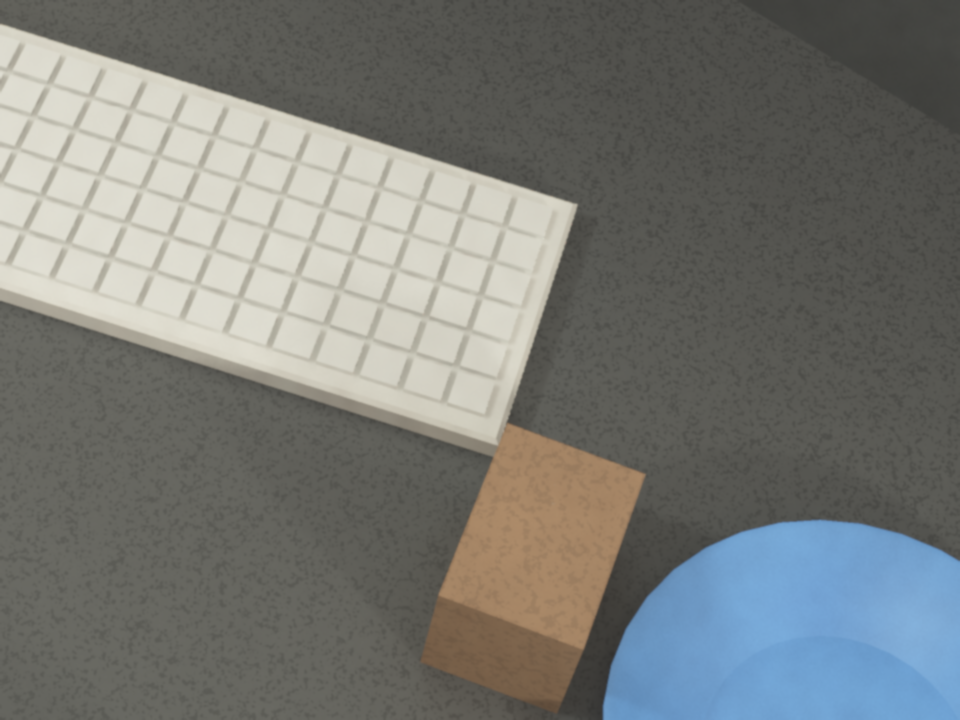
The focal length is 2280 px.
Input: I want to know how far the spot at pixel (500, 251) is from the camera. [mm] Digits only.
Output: 983
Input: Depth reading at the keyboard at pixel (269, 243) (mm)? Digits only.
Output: 969
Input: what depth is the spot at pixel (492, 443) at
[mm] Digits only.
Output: 939
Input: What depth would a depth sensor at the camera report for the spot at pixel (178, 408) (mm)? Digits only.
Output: 941
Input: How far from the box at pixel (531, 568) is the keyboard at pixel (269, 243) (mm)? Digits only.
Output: 204
